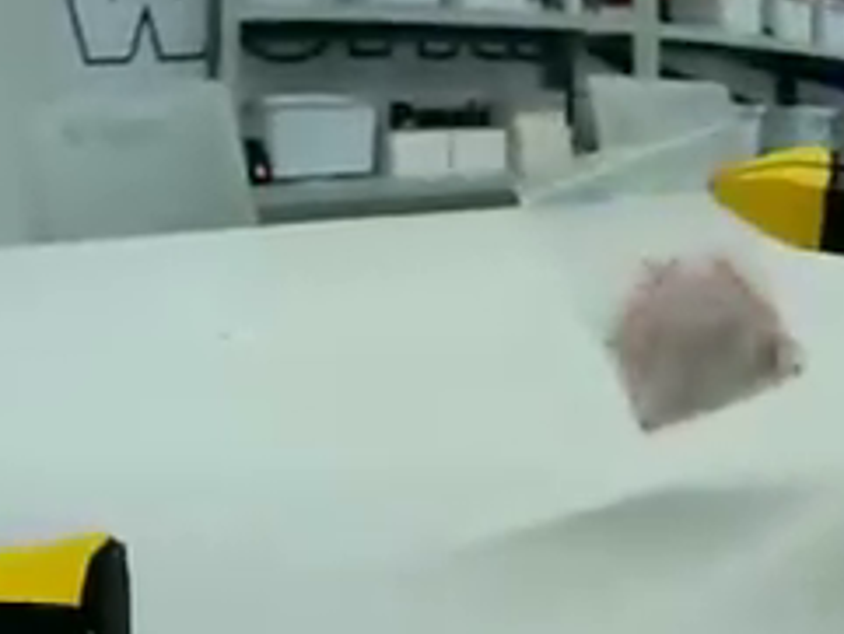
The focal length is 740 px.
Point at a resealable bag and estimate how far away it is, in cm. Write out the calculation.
Pixel: (698, 331)
Edge pixels: (634, 149), (727, 403)
Size in pixels = √((727 - 634)² + (403 - 149)²) = 270 px
Real size ≈ 10.6 cm
Depth = focal length × real size / size in pixels = 740 × 10.6 / 270 = 29.1 cm
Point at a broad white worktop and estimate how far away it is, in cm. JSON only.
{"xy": [436, 541], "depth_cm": 27.6}
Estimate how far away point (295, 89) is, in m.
2.84
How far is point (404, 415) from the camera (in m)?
0.41
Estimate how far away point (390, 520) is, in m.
0.29
